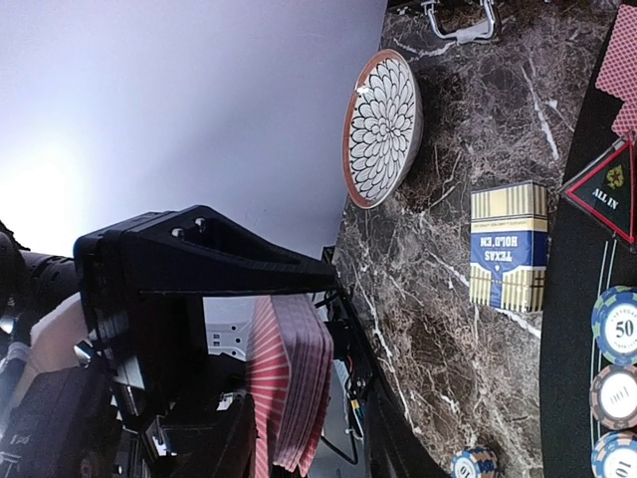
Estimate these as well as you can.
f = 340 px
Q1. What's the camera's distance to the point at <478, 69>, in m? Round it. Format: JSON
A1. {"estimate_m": 0.27}

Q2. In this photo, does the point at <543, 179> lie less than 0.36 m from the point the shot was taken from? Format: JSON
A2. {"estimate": true}

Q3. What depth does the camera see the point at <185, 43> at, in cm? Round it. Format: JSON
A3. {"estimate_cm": 45}

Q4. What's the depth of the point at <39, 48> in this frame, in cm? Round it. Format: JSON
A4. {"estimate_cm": 38}

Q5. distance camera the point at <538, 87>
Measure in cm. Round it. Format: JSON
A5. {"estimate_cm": 20}

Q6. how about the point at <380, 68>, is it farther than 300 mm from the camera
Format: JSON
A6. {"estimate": true}

